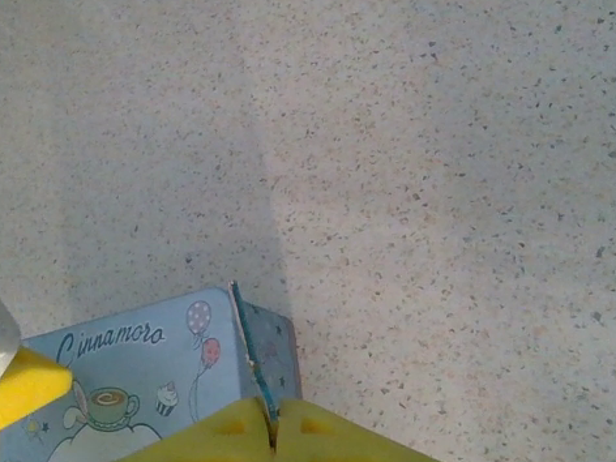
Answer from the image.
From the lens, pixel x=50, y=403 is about eleven inches away.
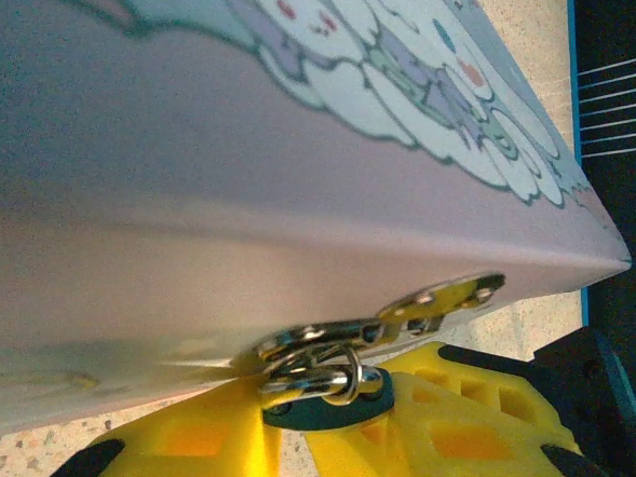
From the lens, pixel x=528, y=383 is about five inches away.
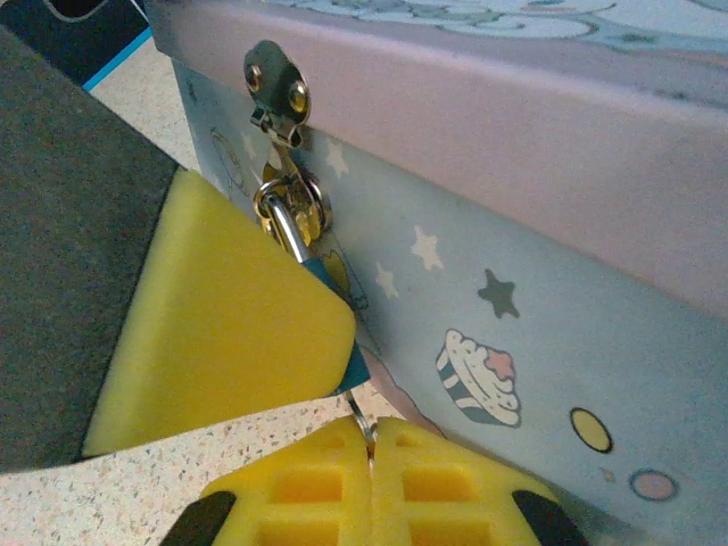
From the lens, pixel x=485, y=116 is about two inches away.
